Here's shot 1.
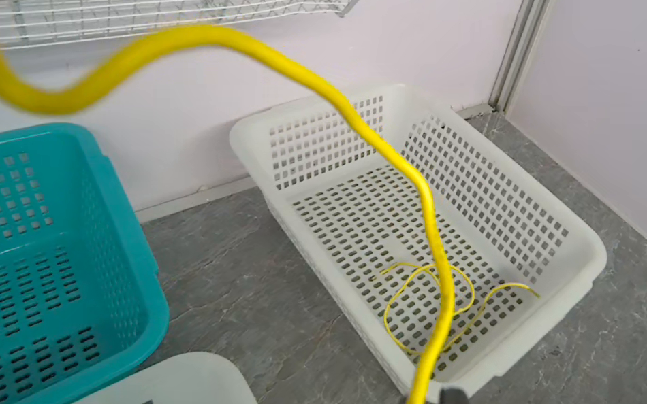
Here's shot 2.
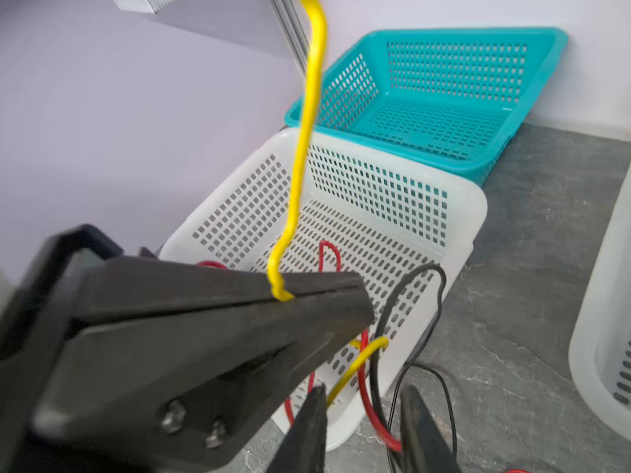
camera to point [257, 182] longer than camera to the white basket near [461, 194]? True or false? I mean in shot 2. true
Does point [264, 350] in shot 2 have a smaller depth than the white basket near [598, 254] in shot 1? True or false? true
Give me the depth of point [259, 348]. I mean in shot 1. 46.3 cm
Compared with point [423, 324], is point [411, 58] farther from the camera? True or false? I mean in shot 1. true
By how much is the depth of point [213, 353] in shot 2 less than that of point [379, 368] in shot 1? 37.0 cm
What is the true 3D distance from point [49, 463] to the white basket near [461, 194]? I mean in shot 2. 30.1 cm
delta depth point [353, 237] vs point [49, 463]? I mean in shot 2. 35.8 cm
